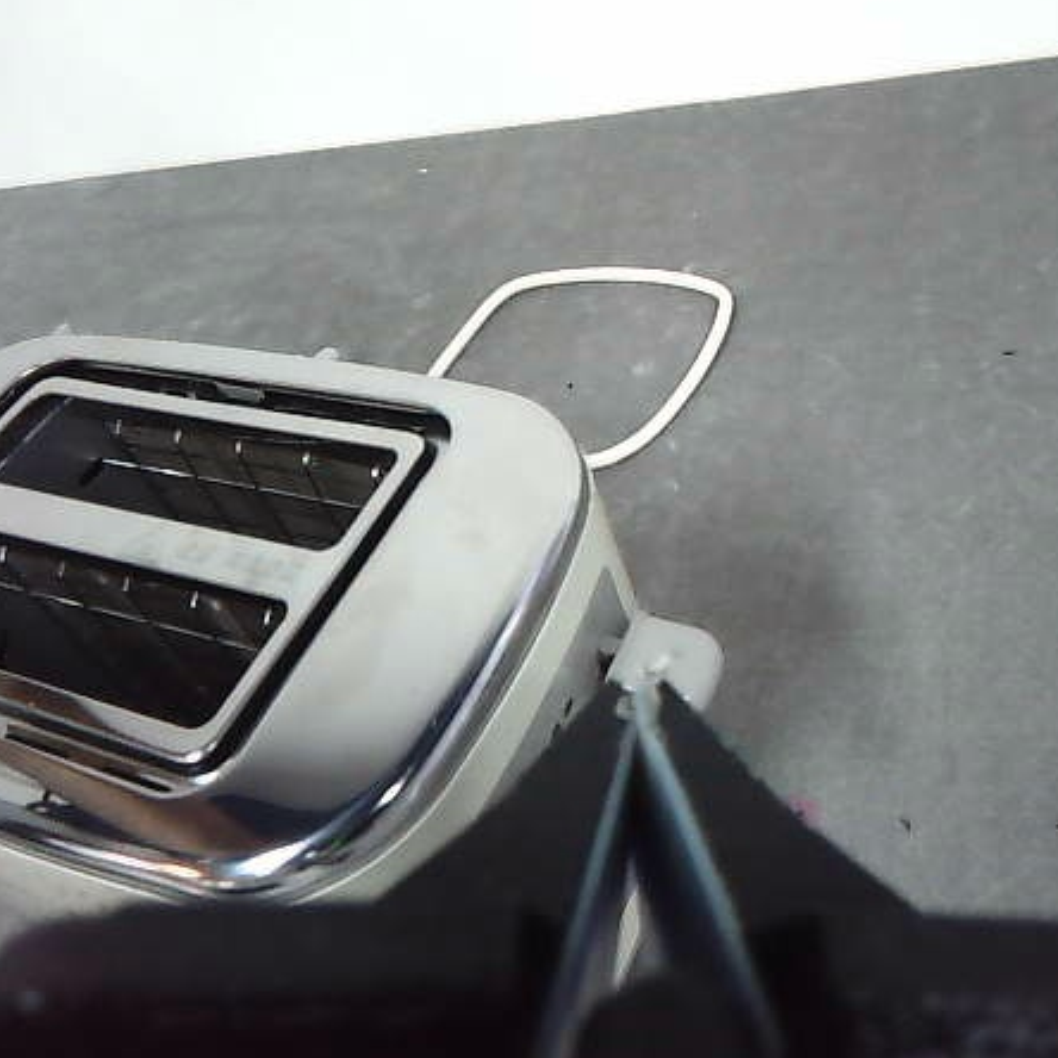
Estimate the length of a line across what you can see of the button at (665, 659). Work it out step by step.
Actual size ≈ 2.8 cm
Opposite edges: (621, 647), (720, 674)
Size in the image = √((720 − 621)² + (674 − 647)²) = 103 px
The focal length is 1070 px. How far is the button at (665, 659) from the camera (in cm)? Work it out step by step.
Distance = focal length × actual size ÷ size in the image = 1070 × 2.8 ÷ 103 = 29.1 cm
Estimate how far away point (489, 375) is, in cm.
59.8
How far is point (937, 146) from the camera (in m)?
0.659
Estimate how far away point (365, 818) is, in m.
0.222
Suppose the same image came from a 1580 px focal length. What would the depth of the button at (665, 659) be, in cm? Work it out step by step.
Distance = focal length × actual size ÷ size in the image = 1580 × 2.8 ÷ 103 = 43.0 cm
